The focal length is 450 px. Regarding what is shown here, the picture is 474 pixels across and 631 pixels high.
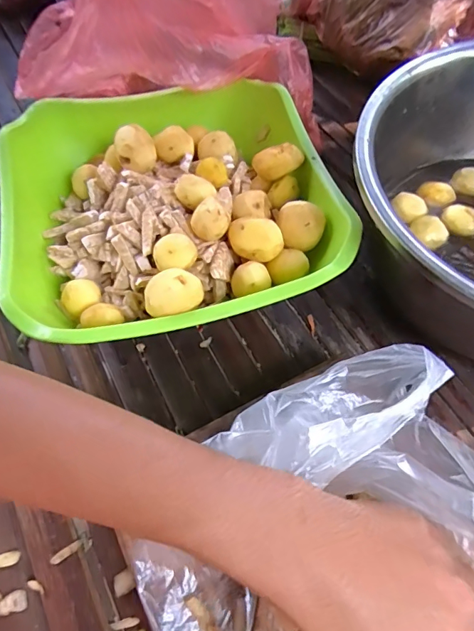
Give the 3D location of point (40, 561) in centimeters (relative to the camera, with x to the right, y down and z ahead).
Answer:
(-14.0, 17.4, 29.9)

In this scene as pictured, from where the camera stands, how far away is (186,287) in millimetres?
327

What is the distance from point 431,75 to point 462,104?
0.06m

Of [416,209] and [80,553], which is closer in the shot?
[80,553]

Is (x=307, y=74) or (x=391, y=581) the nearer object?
(x=391, y=581)

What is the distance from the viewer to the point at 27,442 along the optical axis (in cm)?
20.0

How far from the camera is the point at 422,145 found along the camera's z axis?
1.579 feet

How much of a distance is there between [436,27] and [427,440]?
1.556 feet

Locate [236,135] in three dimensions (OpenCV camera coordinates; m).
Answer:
(-0.003, -0.189, 0.483)

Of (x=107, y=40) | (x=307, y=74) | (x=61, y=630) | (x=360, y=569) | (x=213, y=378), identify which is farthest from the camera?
(x=307, y=74)

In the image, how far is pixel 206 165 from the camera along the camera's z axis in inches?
15.50

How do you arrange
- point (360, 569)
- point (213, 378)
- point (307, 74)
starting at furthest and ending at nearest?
point (307, 74), point (213, 378), point (360, 569)

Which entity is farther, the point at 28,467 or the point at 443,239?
the point at 443,239

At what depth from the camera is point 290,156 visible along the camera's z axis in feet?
1.35

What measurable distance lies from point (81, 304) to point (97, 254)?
5.2cm

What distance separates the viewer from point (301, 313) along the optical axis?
1.421ft

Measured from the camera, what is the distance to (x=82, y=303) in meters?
0.35

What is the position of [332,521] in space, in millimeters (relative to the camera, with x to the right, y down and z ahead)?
(41, 91, 196)

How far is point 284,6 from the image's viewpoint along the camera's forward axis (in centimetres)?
62.8

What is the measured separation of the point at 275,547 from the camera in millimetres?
183

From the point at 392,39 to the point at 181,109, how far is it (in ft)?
0.84

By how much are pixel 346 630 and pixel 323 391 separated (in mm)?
120
